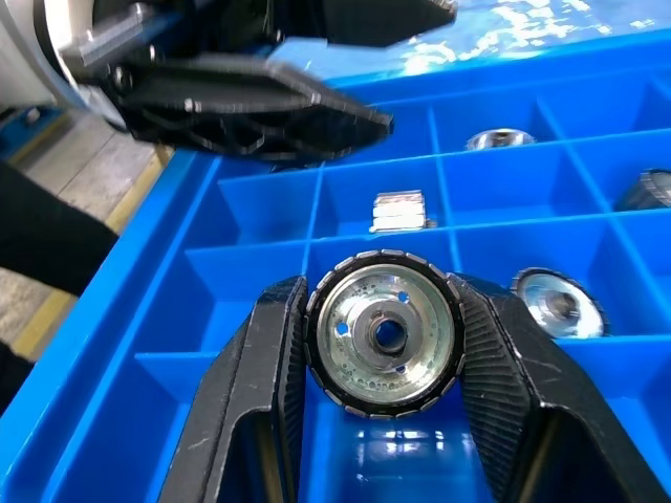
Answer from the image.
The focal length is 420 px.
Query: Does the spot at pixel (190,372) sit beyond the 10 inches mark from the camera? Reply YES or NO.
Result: NO
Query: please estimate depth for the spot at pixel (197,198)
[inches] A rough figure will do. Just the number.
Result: 7
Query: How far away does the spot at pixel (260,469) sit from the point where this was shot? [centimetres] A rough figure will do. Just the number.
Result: 6
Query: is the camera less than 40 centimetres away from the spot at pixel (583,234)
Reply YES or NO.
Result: YES
